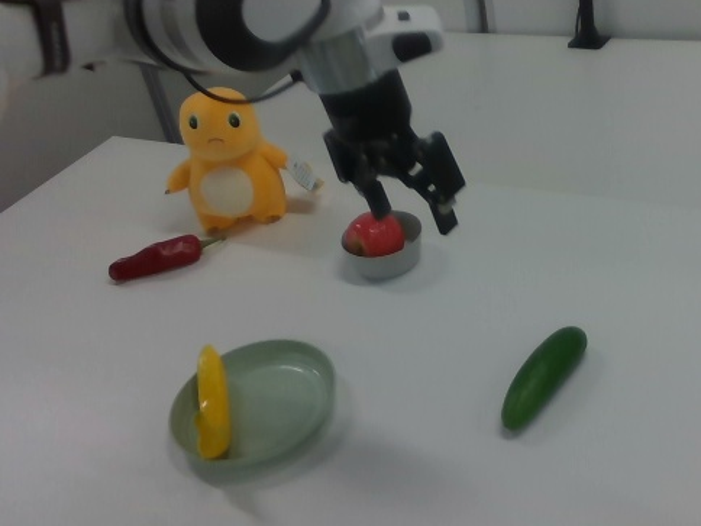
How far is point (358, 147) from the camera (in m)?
0.830
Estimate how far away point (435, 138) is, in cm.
77.9
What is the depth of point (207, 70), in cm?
67.9
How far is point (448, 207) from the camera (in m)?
0.822
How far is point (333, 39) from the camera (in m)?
0.719
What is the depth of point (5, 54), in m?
0.540
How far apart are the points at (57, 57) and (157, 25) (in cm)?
7.6
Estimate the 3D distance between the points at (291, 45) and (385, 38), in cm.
9.3
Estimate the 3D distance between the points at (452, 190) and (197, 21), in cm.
27.0
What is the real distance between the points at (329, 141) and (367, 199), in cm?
7.1
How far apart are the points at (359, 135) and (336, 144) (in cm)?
8.4
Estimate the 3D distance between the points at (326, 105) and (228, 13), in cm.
15.9
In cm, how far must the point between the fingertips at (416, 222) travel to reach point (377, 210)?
4.6
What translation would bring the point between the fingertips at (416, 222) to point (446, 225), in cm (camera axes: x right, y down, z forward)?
3.1, 0.3, -4.3
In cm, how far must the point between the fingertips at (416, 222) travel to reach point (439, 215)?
5.5
